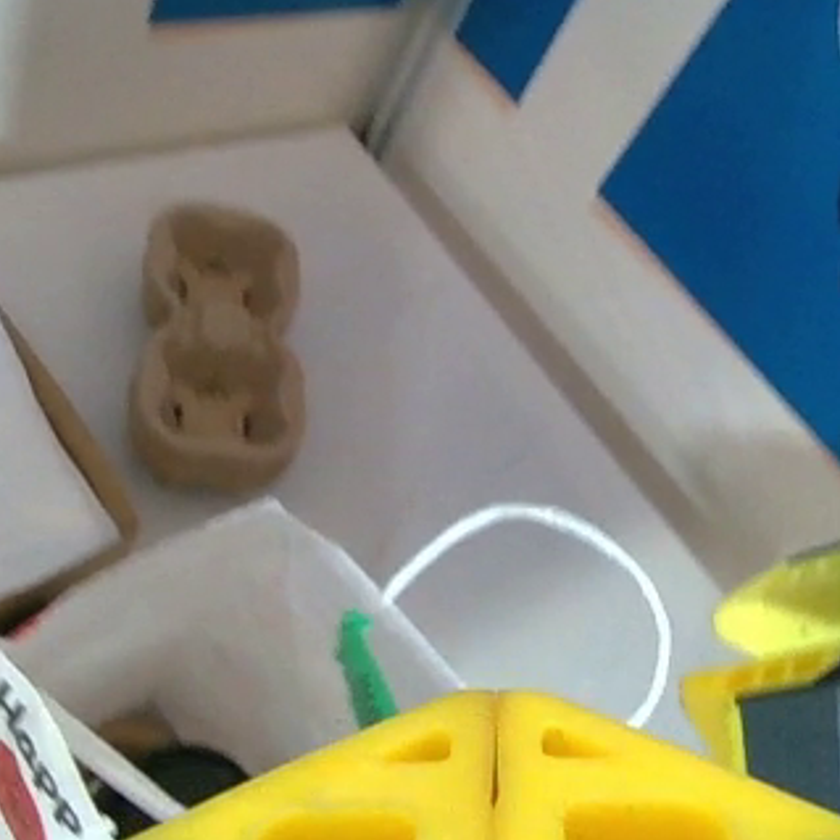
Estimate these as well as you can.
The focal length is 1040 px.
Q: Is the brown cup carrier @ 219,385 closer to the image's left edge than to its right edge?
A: yes
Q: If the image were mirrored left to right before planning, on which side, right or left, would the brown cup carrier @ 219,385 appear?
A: right
